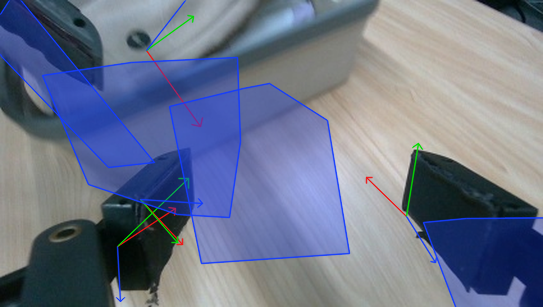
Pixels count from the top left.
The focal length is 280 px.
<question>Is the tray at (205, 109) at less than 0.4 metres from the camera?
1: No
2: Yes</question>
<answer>2</answer>
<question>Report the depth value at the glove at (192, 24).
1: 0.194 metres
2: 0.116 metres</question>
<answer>1</answer>
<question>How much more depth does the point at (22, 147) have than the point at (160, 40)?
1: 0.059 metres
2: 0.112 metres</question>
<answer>1</answer>
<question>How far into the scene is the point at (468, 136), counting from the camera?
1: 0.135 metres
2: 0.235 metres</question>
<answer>2</answer>
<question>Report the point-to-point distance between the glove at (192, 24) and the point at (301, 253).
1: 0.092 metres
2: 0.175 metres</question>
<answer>2</answer>
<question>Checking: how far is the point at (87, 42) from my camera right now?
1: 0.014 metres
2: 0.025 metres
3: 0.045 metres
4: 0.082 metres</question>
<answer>4</answer>
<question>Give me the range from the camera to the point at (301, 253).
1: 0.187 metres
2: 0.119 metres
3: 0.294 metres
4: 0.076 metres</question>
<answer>1</answer>
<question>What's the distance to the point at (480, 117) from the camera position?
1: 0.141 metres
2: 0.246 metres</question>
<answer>2</answer>
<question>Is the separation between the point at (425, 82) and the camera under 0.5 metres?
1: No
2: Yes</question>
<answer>2</answer>
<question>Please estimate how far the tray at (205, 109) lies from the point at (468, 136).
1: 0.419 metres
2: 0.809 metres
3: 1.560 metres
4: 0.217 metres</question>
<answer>4</answer>
